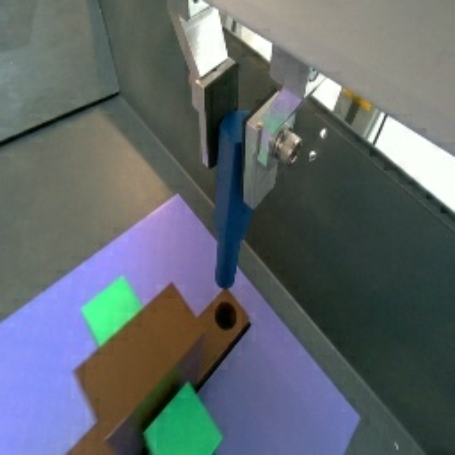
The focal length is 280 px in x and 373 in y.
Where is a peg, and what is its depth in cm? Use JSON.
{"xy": [230, 196], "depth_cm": 14.7}
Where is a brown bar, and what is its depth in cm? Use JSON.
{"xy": [153, 365], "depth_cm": 13.9}
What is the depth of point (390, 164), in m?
0.232
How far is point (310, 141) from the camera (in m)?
0.272
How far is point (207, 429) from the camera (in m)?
0.150
